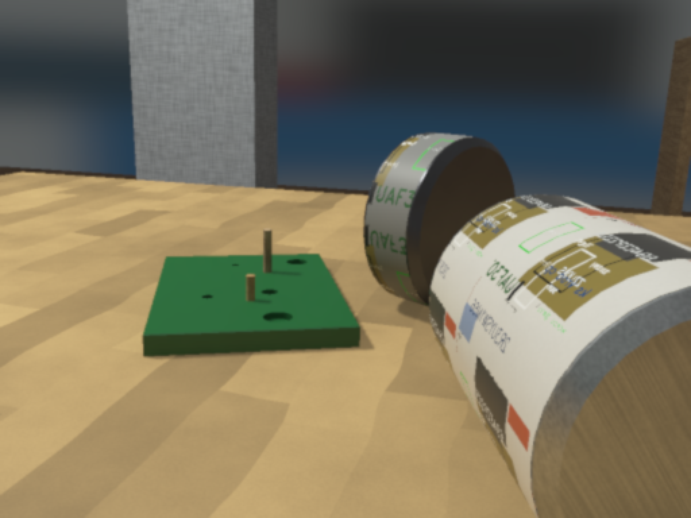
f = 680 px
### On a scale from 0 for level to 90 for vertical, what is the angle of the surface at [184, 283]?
0°

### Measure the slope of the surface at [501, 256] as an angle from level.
47°

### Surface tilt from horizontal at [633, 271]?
19°

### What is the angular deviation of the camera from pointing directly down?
75°

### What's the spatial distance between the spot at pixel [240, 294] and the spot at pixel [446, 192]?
4 in

